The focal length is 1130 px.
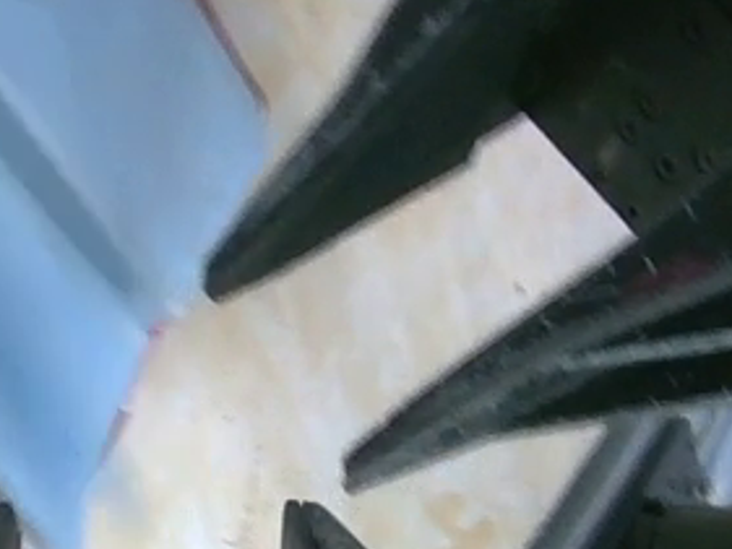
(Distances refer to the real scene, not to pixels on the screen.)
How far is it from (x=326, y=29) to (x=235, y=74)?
72mm

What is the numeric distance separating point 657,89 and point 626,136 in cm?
1.2

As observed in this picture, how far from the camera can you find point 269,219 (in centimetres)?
19.6

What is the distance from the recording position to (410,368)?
36.6cm

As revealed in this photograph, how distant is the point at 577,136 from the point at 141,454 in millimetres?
112

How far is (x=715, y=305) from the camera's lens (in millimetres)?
192

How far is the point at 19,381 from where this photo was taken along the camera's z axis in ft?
0.658

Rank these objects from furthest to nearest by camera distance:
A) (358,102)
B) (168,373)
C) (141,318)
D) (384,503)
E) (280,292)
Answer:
(384,503) > (280,292) > (168,373) > (141,318) > (358,102)

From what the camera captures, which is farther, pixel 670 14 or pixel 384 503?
pixel 384 503

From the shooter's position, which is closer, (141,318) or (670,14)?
(670,14)

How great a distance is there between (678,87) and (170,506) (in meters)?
0.136

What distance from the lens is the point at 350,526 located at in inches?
12.73

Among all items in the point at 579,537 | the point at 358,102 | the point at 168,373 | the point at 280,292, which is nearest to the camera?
the point at 358,102

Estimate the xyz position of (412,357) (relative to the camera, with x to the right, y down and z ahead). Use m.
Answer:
(0.013, 0.027, 0.367)

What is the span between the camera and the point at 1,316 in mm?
200

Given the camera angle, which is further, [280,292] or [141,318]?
[280,292]

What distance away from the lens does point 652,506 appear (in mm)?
515

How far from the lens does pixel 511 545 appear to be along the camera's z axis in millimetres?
420

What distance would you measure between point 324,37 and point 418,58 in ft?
0.529

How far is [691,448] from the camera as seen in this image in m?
0.604

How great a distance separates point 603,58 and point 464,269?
197mm

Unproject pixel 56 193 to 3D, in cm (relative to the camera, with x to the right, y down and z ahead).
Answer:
(-6.1, -1.6, 21.6)

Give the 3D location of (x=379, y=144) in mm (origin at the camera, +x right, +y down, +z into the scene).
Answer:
(1, -22, 200)
